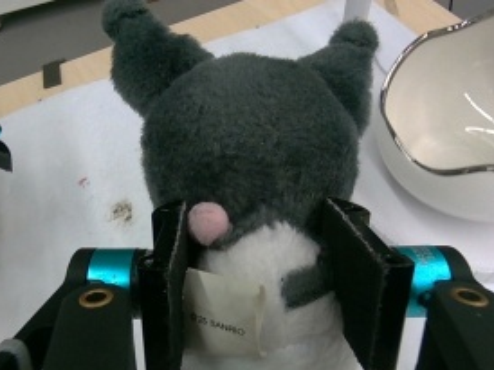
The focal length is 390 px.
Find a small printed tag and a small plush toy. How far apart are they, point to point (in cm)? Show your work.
Small printed tag: at (222, 305), depth ≈ 8.3 cm
Small plush toy: at (255, 118), depth ≈ 9.6 cm
Gap across the image ≈ 4.4 cm
Depth gap = 9.6 - 8.3 = 1.3 cm
Straight-line distance = √(gap across the image² + depth gap²) = √(4.4² + 1.3²) = 4.6 cm
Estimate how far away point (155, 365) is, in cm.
7.9
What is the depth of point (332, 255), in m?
0.095
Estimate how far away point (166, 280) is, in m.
0.074
